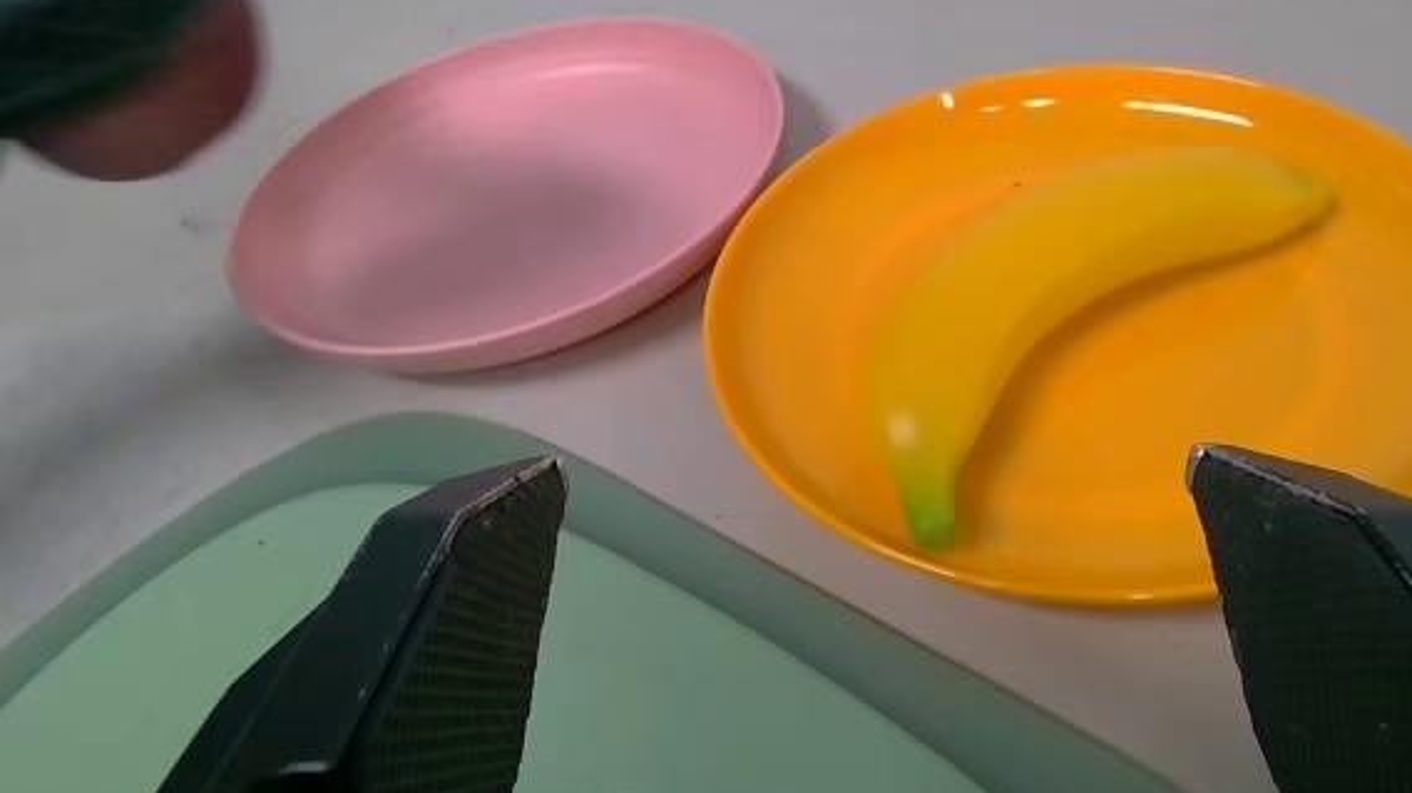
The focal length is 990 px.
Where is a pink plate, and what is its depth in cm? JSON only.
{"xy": [543, 177], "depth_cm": 36.7}
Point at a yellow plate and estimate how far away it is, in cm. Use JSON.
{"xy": [1356, 349], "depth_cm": 23.1}
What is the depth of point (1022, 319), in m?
0.250
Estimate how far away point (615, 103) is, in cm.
39.3
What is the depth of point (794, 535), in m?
0.235
